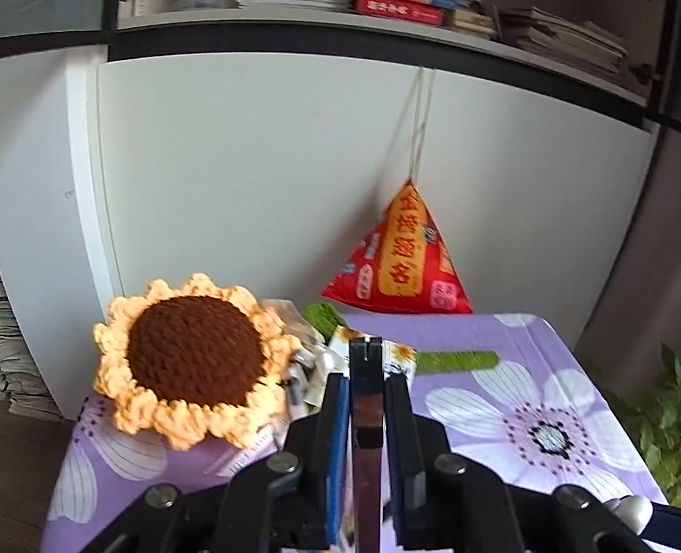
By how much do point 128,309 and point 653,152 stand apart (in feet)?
3.243

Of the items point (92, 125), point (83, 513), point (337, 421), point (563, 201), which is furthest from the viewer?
point (563, 201)

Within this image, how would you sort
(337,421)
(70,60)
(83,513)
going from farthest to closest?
(70,60) > (83,513) > (337,421)

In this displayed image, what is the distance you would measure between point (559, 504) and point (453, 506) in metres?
0.022

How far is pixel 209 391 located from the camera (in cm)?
31.1

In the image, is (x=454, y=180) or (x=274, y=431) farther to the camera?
(x=454, y=180)

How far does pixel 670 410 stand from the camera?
434 millimetres

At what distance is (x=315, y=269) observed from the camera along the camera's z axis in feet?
2.292

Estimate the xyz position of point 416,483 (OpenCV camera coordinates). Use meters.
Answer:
(0.015, 0.042, 0.072)

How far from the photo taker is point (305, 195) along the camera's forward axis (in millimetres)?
625

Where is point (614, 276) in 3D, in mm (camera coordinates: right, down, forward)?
(682, -3, 822)

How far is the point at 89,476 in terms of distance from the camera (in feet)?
0.868

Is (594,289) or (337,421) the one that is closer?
(337,421)

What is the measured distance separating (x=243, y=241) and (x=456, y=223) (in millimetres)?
371

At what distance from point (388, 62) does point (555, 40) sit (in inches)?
16.31

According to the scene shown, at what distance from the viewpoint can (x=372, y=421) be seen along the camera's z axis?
111 millimetres

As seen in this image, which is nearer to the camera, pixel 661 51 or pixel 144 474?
pixel 144 474

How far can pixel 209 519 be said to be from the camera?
0.067 m

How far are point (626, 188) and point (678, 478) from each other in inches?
23.74

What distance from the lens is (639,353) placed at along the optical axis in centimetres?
72.3

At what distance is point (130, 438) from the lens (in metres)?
0.308

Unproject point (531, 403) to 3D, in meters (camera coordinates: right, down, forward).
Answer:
(0.211, 0.141, 0.390)

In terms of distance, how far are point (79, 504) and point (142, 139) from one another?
1.656 ft
